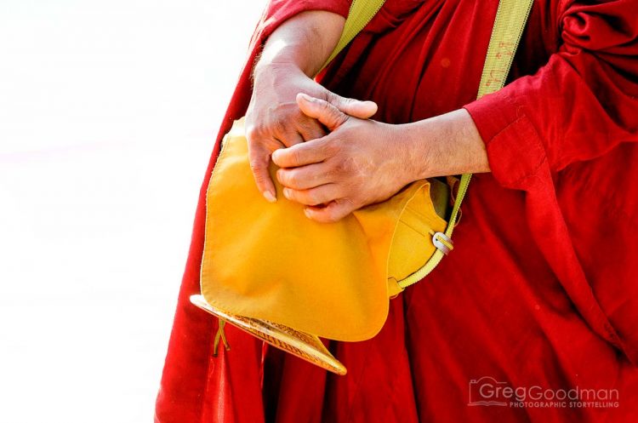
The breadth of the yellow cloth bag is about 238mm.
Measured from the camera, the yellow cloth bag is 1056mm away.
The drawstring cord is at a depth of 1186mm.
